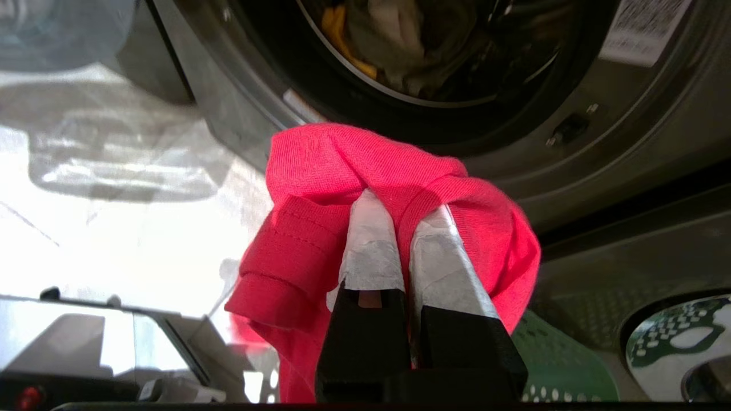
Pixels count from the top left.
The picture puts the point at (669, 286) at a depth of 39.3 cm.
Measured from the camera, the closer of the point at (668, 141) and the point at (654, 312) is the point at (668, 141).
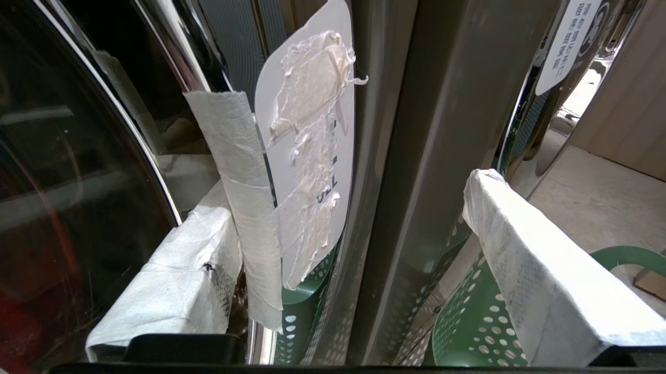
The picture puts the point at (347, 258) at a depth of 35.6 cm.
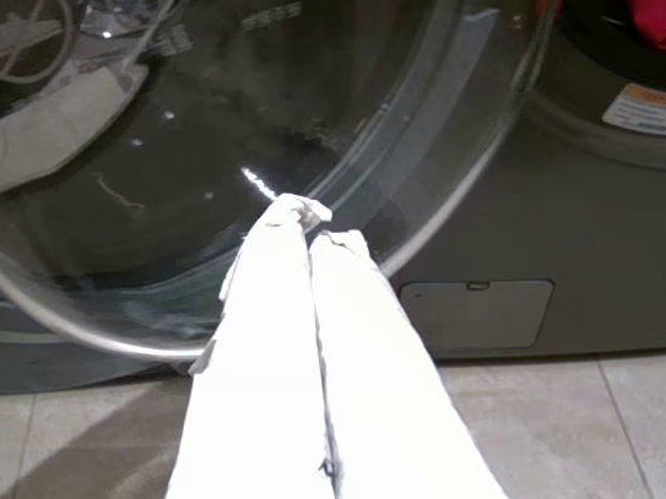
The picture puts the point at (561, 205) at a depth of 80.7 cm.
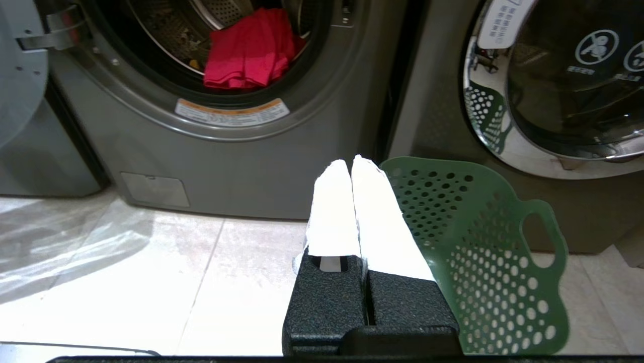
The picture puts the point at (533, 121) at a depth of 61.9 cm.
